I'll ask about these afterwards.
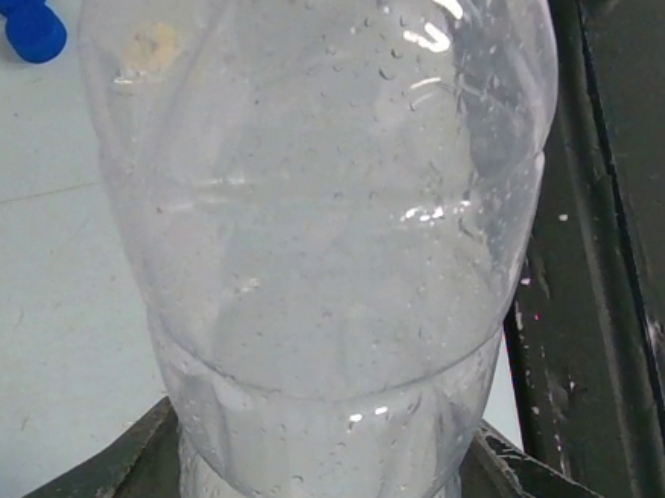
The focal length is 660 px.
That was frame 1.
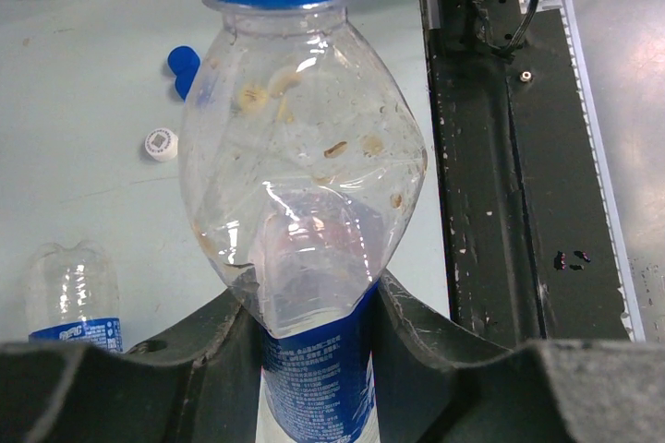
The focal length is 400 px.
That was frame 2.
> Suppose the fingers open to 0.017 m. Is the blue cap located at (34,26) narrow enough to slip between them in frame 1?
No.
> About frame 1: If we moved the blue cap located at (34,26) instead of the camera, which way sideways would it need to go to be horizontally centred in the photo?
Right.
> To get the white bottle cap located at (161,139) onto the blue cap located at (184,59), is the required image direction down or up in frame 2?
Up.
